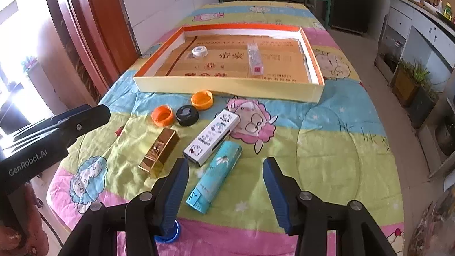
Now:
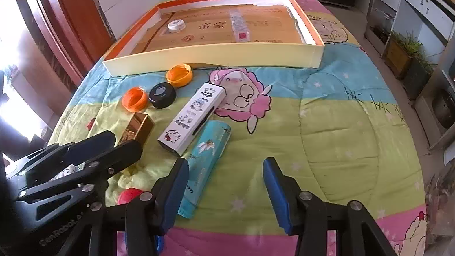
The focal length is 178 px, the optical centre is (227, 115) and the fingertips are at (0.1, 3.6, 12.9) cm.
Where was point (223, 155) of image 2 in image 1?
[234, 168]
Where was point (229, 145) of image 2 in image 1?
[239, 161]
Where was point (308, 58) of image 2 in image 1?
[310, 94]
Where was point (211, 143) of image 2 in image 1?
[226, 158]
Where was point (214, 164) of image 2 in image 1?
[227, 174]
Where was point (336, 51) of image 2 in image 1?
[337, 87]
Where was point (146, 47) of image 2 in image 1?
[171, 68]
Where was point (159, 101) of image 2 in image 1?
[185, 121]
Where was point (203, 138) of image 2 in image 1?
[220, 154]
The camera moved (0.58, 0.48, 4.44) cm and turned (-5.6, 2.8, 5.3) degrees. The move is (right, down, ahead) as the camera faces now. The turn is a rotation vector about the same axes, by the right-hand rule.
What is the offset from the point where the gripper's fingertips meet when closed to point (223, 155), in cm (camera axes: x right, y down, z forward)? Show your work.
In image 1: (234, 168)
Lens distortion: small
With the camera's turn undone = (234, 168) rotated by (5.6, -2.8, -5.3) degrees = (229, 149)
Shift in x = 229 − 223 = 6 px, too small to triangulate
Depth by eye ≈ 14.2 cm
Right of the camera = (x − centre x) × depth / focal length = (223 − 227) × 14.2 / 178 = -0.3 cm
Down from the camera = (y − centre y) × depth / focal length = (155 − 115) × 14.2 / 178 = 3.2 cm
Offset = (right, down, depth) − fingertips = (-0.3, 3.2, 14.2) − (0.1, 3.6, 12.9) = (-0.4, -0.4, 1.3) cm
Would closing now pinch that exact spot? maybe
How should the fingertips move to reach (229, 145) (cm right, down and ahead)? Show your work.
In image 1: (239, 161)
Lens distortion: small
With the camera's turn undone = (239, 161) rotated by (5.6, -2.8, -5.3) degrees = (233, 142)
Shift in x = 233 − 229 = 4 px, too small to triangulate
Depth by eye ≈ 14.6 cm
Right of the camera = (x − centre x) × depth / focal length = (229 − 227) × 14.6 / 178 = 0.2 cm
Down from the camera = (y − centre y) × depth / focal length = (145 − 115) × 14.6 / 178 = 2.5 cm
Offset = (right, down, depth) − fingertips = (0.2, 2.5, 14.6) − (0.1, 3.6, 12.9) = (0.1, -1.1, 1.7) cm
Would closing now pinch that exact spot? no
